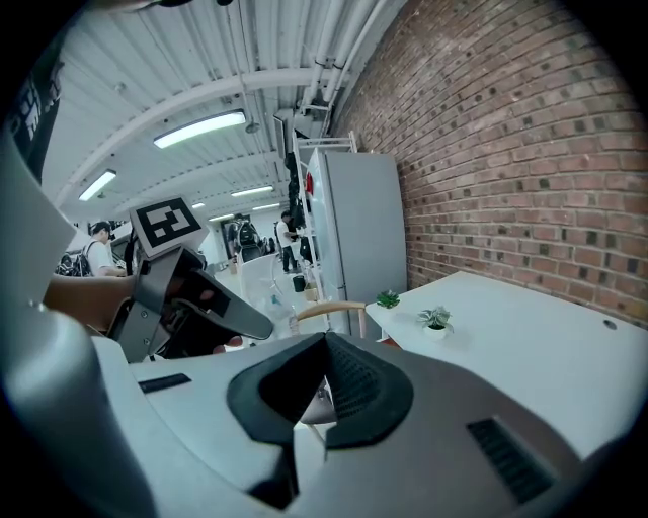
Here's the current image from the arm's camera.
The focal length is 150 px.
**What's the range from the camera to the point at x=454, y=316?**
376 millimeters

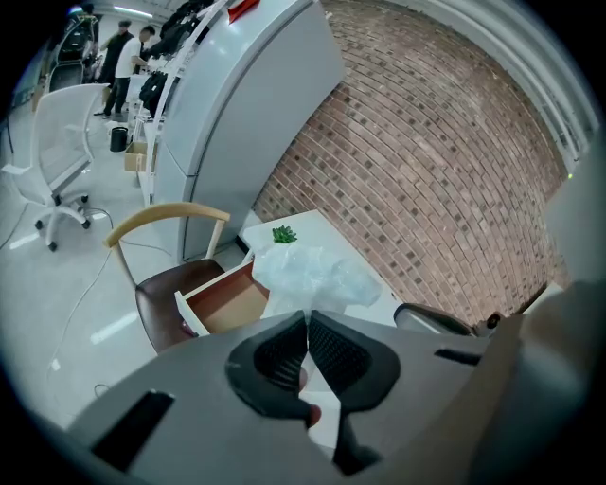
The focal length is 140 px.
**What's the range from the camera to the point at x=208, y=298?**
428 millimeters

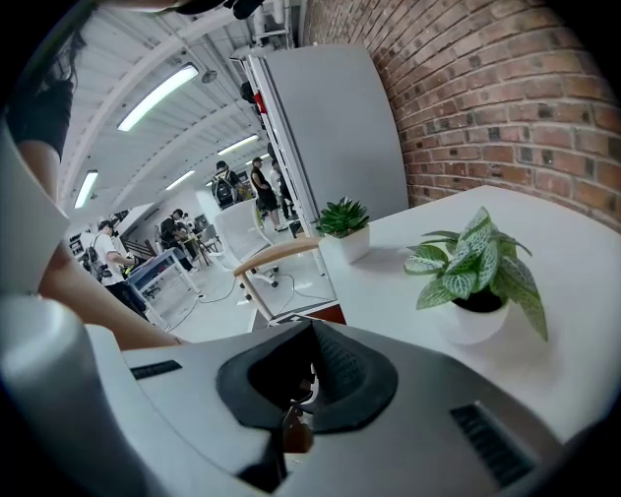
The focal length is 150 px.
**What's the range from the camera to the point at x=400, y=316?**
116 millimeters

